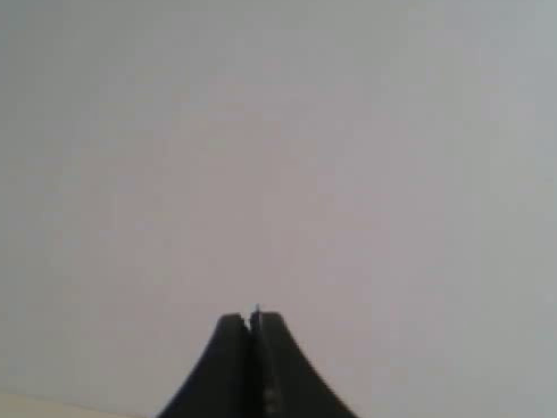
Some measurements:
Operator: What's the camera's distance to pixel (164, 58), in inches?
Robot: Roughly 23.4 in from the viewpoint.
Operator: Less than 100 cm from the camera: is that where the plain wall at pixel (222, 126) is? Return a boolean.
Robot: true
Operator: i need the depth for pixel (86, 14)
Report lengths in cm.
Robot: The camera is 57.2 cm from pixel (86, 14).
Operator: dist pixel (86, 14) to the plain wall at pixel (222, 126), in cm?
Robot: Close to 18.2 cm.
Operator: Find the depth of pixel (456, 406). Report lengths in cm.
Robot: Its depth is about 75.5 cm.
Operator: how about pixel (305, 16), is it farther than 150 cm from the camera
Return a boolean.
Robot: false
